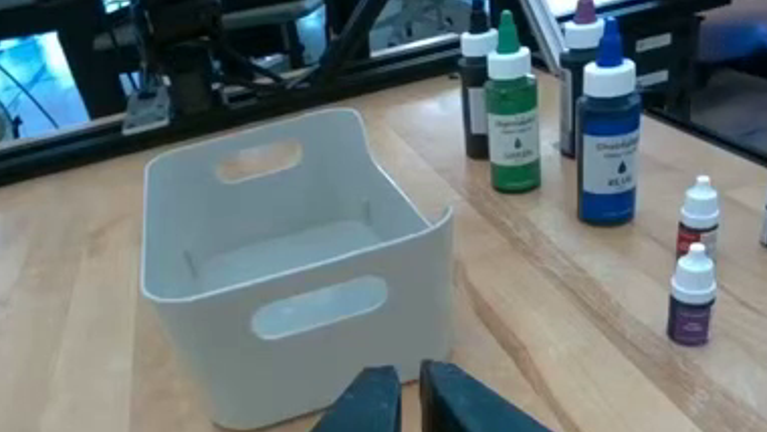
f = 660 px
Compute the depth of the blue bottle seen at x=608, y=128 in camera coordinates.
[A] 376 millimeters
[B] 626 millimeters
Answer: A
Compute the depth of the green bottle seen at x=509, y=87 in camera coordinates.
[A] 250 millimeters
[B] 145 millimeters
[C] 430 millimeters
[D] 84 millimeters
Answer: C
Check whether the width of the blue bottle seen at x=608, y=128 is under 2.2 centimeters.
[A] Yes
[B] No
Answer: B
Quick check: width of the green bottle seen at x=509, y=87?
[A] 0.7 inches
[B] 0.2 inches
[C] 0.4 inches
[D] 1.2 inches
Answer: D
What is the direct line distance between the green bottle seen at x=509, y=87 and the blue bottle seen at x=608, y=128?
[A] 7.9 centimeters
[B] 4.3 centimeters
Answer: A
